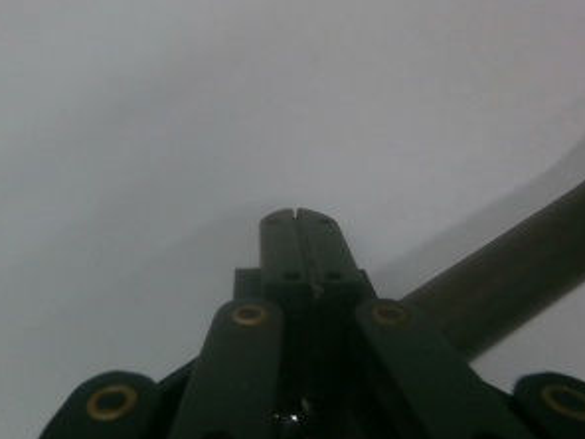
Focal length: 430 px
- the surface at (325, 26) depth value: 146mm
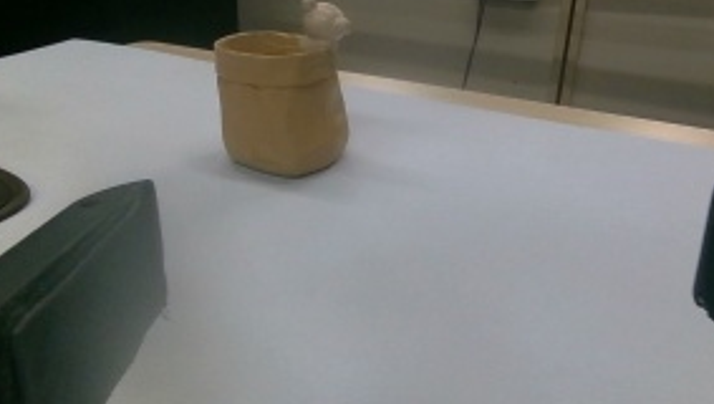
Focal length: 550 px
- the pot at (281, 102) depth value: 327mm
